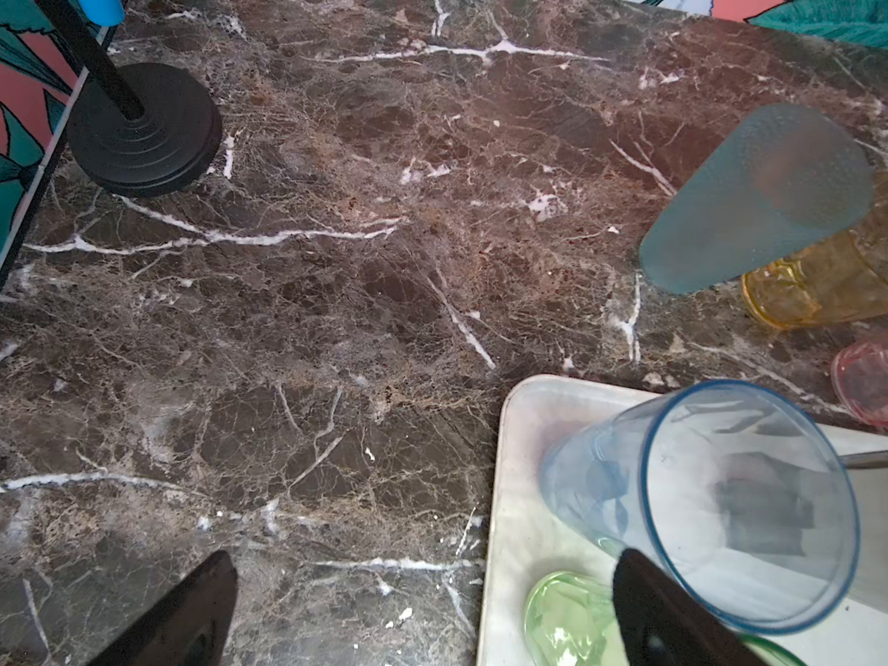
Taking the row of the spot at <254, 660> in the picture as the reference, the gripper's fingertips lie above it.
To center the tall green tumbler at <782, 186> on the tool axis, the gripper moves 198 mm right and 62 mm up.
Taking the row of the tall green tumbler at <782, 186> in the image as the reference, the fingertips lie below it.
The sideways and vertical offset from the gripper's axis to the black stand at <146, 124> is 215 mm left and 91 mm up.
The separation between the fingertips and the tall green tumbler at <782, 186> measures 269 mm.
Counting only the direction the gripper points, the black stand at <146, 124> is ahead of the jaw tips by 288 mm.
